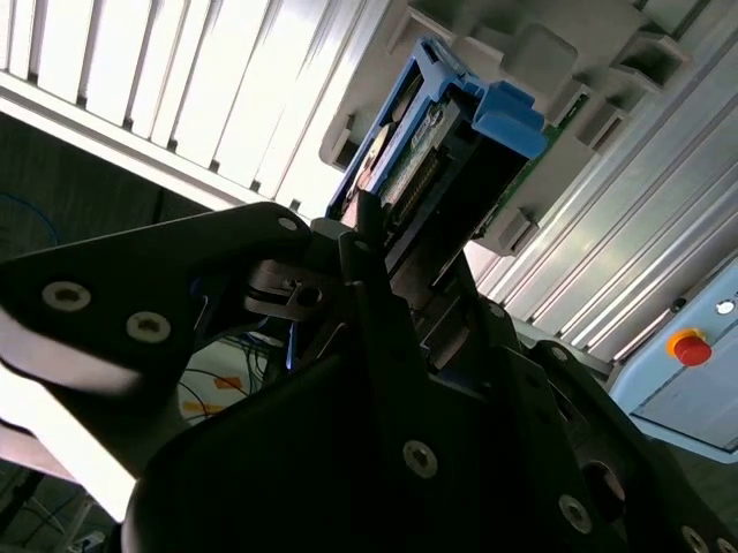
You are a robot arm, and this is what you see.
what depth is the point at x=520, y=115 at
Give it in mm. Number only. 115
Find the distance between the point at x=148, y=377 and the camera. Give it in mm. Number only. 65
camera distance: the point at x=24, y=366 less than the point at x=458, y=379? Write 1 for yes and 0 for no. 1
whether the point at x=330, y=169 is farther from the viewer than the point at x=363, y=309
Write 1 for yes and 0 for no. 1
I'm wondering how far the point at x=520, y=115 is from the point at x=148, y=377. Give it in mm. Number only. 102
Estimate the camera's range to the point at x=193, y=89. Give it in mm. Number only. 375
